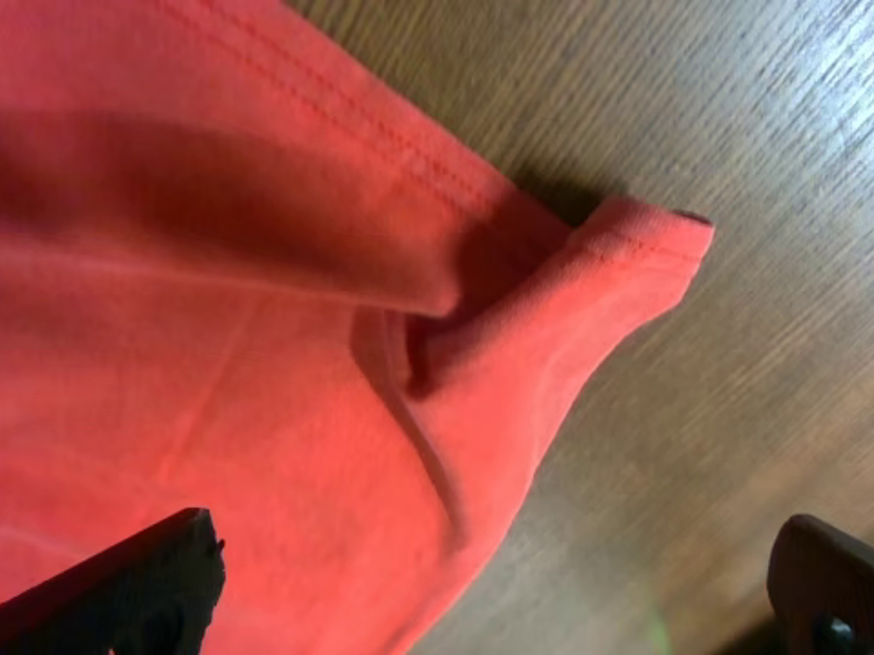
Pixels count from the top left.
Determine whether the T-shirt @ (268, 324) is within 2 in of the end-effector fingertips. Yes or no?
Answer:
No.
